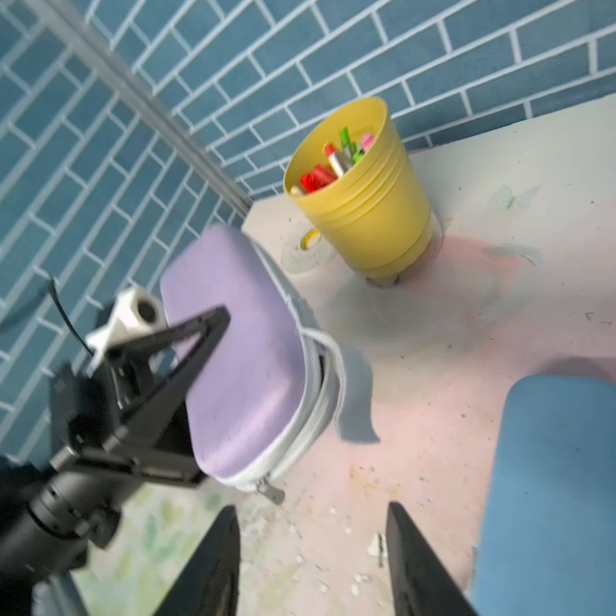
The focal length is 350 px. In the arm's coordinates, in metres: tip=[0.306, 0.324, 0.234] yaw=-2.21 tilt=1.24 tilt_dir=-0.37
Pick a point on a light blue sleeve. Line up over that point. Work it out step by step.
Light blue sleeve: pixel (562, 480)
Spot straight below the gripper: (491, 576)
Offset right in the picture ~ 0.054 m
Offset up in the picture ~ 0.043 m
Picture right, in the arm's axes = (cos(yaw), sin(yaw)) = (cos(-2.21), sin(-2.21)) = (-0.597, -0.803)
Picture up, in the arm's axes = (-sin(yaw), cos(yaw)) = (0.803, -0.597)
Move = offset right * picture right + offset up * picture up = 0.054 * (-0.597, -0.803) + 0.043 * (0.803, -0.597) = (0.002, -0.069) m
Target = tip + move = (0.306, 0.324) + (0.002, -0.069) = (0.308, 0.255) m
Length of the move = sqrt(0.002**2 + (-0.069)**2) = 0.069 m
Lined up before the move (within 0.02 m)? 0.069 >= 0.02, so no
